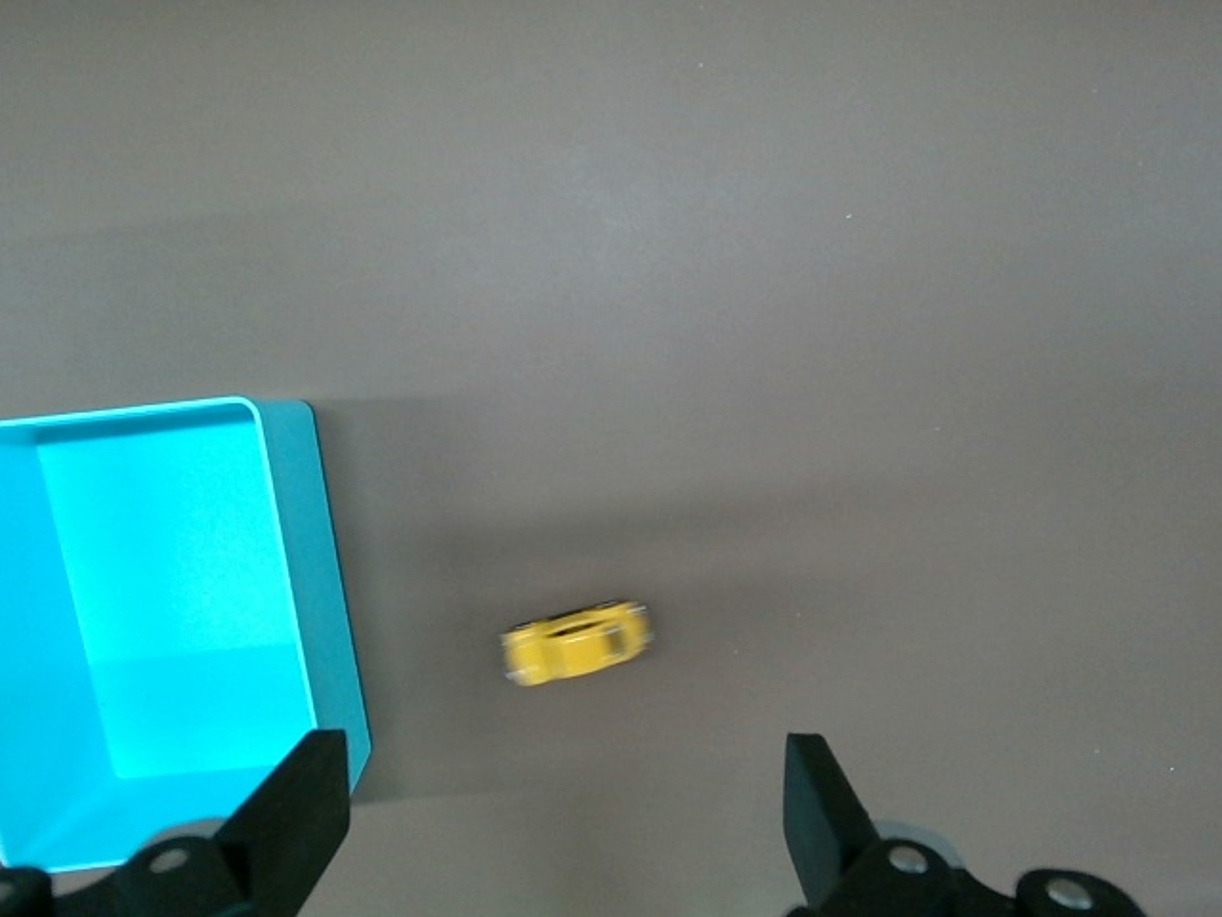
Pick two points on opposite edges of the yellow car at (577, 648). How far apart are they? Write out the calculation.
Actual size ≈ 4.8 cm
Opposite edges: (568, 613), (584, 672)
Size in the image = sqrt((584 - 568)^2 + (672 - 613)^2) = 61 px
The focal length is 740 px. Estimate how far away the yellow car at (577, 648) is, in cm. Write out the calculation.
Depth = focal length * actual size / size in the image = 740 * 4.8 / 61 = 58.2 cm
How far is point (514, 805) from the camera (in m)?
0.631
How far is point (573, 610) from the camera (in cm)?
59.8
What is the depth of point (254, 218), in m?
0.546
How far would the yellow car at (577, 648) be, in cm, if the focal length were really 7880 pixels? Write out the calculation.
Depth = focal length * actual size / size in the image = 7880 * 4.8 / 61 = 620.1 cm
